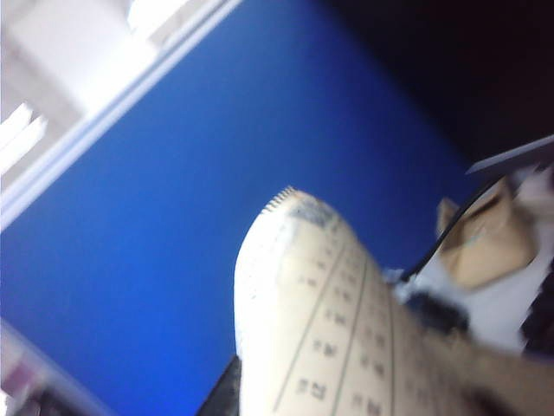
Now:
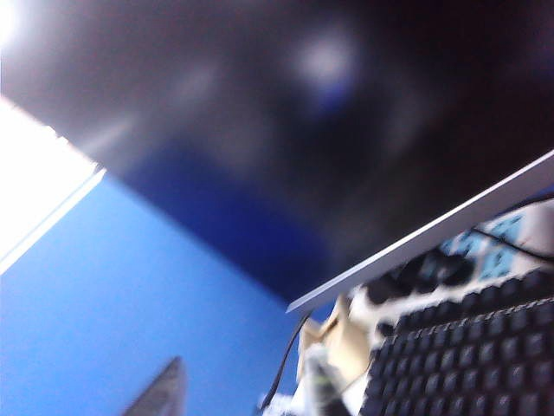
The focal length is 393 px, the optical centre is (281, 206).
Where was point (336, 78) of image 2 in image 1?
out of view
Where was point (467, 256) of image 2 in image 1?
out of view
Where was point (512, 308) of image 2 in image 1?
out of view
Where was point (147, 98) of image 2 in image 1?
out of view
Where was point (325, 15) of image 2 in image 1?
out of view
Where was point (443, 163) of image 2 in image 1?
out of view
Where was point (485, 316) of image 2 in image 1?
out of view
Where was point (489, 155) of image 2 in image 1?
out of view
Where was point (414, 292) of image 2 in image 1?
out of view
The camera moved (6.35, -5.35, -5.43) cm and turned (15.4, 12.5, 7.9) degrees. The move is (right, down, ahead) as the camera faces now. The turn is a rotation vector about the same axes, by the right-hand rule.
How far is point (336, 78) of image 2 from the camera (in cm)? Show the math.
Match in image 1: out of view, so can't triangulate
Depth: about 21.1 cm
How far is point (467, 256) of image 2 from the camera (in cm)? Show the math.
Match in image 1: out of view, so can't triangulate
Depth: about 37.6 cm
